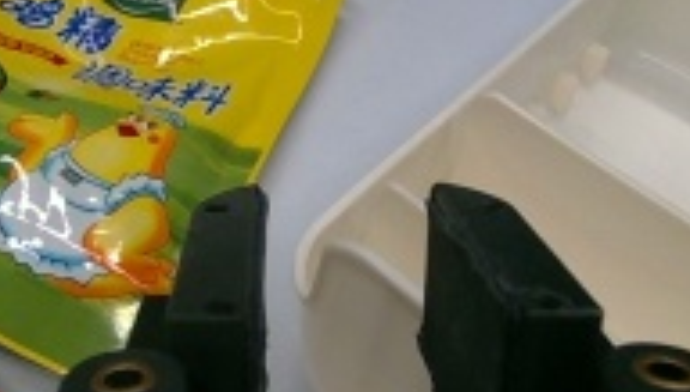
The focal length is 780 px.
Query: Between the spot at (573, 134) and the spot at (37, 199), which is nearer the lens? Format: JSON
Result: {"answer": "spot at (37, 199)"}
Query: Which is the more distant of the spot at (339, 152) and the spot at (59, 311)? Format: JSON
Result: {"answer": "spot at (339, 152)"}
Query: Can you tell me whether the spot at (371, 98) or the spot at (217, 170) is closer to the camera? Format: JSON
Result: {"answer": "spot at (217, 170)"}
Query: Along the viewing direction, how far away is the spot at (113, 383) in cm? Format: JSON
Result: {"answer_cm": 6.9}
